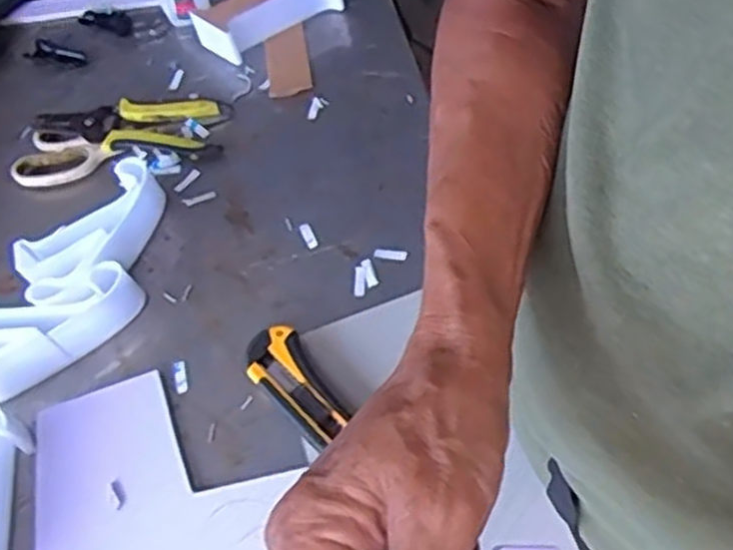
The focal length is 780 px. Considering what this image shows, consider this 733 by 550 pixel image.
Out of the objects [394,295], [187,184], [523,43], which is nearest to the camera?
[523,43]

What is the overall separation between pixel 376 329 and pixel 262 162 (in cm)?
20.6

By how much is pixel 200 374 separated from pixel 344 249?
142mm

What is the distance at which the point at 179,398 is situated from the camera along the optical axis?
1.894 feet

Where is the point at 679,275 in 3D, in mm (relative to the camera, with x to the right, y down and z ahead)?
(115, 0, 277)

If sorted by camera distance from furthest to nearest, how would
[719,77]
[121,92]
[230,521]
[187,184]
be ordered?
[121,92]
[187,184]
[230,521]
[719,77]

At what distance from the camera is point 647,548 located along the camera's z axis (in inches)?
13.96

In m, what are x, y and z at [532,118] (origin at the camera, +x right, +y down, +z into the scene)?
(0.077, -0.072, 0.349)

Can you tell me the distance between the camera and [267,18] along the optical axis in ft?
2.476

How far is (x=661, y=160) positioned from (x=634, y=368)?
7.9cm

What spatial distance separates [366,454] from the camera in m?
0.245

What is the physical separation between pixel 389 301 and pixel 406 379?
32.0 centimetres

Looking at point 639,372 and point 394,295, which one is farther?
point 394,295

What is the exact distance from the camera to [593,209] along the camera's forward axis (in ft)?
1.003

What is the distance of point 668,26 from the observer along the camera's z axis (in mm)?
245

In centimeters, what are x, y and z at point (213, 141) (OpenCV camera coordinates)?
(-13.4, -12.0, 70.8)

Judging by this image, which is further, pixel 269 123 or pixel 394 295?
pixel 269 123

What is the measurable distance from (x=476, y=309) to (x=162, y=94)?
565 millimetres

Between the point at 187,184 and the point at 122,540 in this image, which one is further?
the point at 187,184

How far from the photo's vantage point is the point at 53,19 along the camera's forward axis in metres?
0.849

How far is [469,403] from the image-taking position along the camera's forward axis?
0.252m

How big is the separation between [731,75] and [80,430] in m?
0.499

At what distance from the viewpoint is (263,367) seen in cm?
54.9
